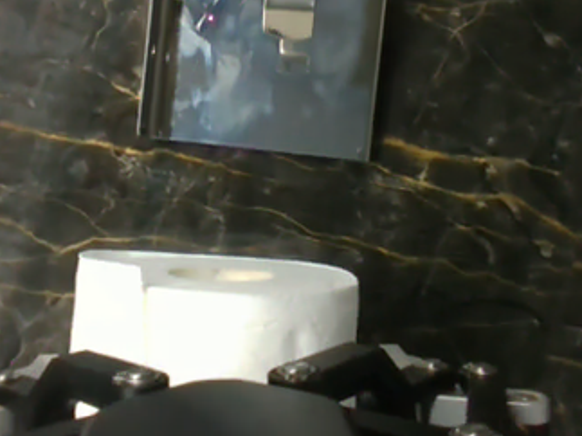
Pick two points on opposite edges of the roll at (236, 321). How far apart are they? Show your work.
Physical span ≈ 9.7 cm
Edges: (72, 312), (355, 328)
Span in the image = √((355 − 72)² + (328 − 312)²) = 283 px
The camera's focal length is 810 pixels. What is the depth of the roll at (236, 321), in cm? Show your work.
Distance from the camera = focal length × physical span ÷ span in the image = 810 × 9.7 ÷ 283 = 27.8 cm
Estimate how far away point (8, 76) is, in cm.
35.5
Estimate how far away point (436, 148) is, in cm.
35.3
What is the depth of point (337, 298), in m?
0.272
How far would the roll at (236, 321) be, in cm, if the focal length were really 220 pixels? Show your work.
Distance from the camera = focal length × physical span ÷ span in the image = 220 × 9.7 ÷ 283 = 7.5 cm
